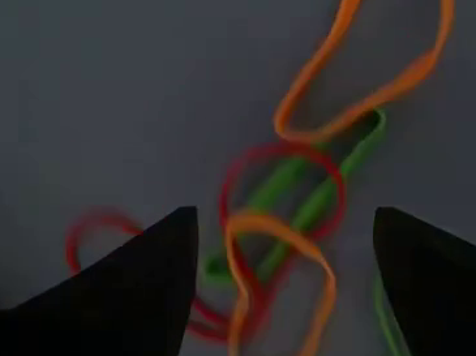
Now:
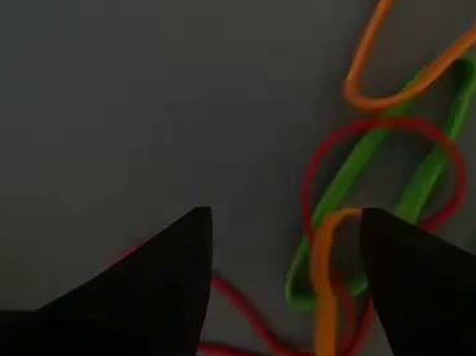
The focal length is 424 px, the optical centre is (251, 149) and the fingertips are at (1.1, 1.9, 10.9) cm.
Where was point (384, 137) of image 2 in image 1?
[298, 167]
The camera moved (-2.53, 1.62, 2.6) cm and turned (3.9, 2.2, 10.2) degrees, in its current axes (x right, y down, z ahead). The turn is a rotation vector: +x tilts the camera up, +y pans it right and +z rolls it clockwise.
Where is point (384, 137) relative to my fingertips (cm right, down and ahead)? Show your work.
Match in image 1: (298, 167)
Lens distortion: small
Corrected for the turn = (298, 167) rotated by (-3.9, -2.2, -10.2) degrees = (287, 189)
Parallax in x = 287 - 384 = -97 px
Pixels from centre = 287 - 251 = 36 px
Depth = (focal length * move right - pixels from centre * move ahead) / parallax = (424 * (-2.53) - 36 * 2.6) / (-97) = (-1072.72 - 93.6) / (-97) = -1166.32 / (-97) = 12.0 cm
Right of the camera = (x - centre x) * depth / focal length = (384 - 251) * 12.0 / 424 = 3.8 cm
Down from the camera = (y - centre y) * depth / focal length = (137 - 149) * 12.0 / 424 = -0.3 cm
Offset = (right, down, depth) - fingertips = (3.8, -0.3, 12.0) - (1.1, 1.9, 10.9) = (2.7, -2.2, 1.1) cm
Is that point where the fingertips would close? no
